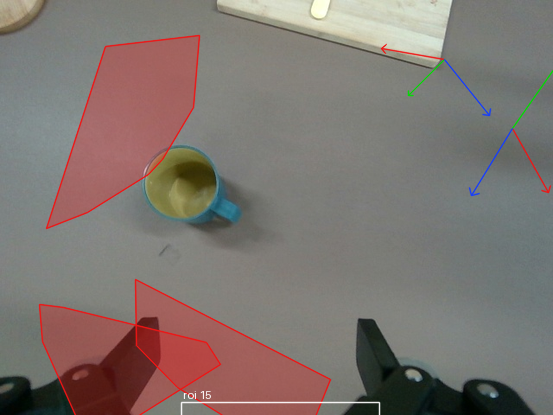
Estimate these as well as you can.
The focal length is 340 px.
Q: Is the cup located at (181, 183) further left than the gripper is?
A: yes
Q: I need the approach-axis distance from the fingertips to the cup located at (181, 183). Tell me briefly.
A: Still 29.2 cm.
